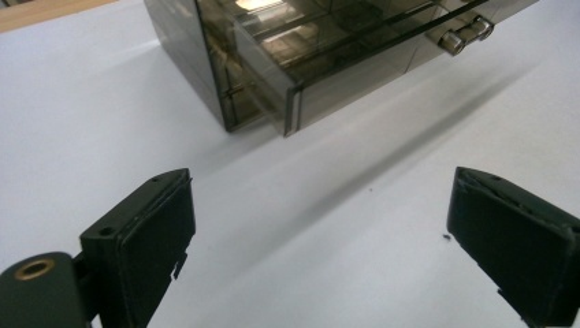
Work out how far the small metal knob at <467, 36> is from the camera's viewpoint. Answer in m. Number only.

0.156

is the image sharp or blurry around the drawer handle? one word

Blurry

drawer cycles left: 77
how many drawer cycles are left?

77 cycles

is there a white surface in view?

Yes, there's a white surface.

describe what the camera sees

A smoky see-through box with a pulled-out drawer sits on a white surface, with two dark gripper fingers in the foreground.

